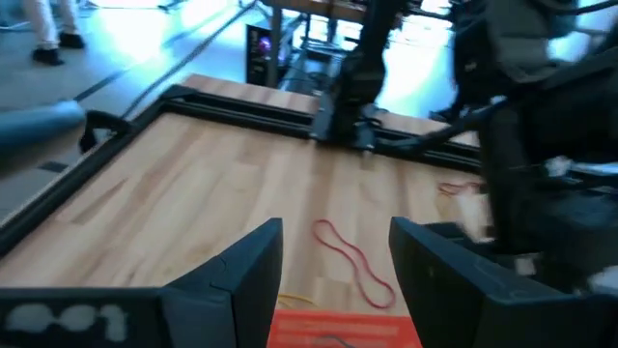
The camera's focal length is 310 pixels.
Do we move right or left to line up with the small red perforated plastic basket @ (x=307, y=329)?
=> left
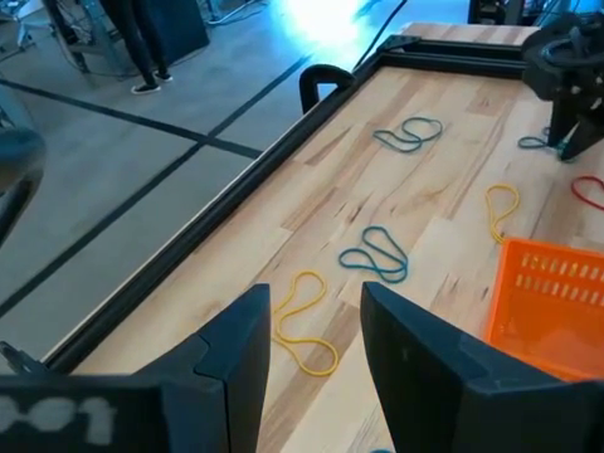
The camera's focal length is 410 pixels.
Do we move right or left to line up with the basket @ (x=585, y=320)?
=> right
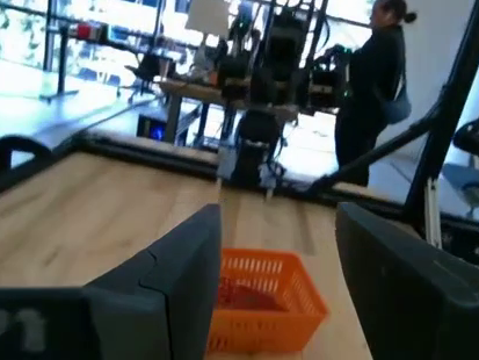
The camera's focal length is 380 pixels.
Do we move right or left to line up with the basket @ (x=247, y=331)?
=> left
